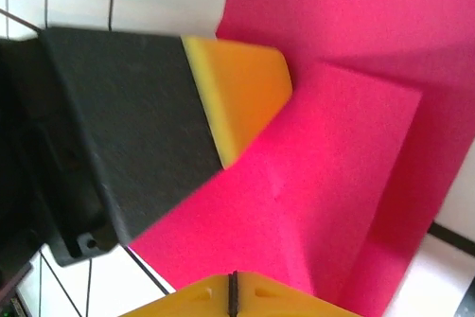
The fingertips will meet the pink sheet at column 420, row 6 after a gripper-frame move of 47 millimetres right, 65 millimetres up and 32 millimetres forward.
